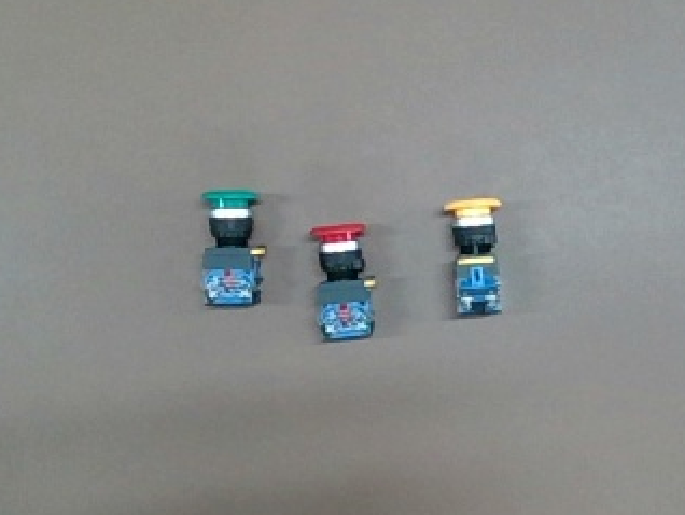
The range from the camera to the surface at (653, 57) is 57.1 centimeters.
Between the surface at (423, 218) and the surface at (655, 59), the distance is 19.7 centimeters.
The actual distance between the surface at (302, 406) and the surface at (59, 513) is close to 19.7 centimeters.
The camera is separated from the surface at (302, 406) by 60.2 centimeters.
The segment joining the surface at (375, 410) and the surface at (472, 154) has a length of 19.5 centimeters.
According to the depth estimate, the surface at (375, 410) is 59.5 centimeters from the camera.
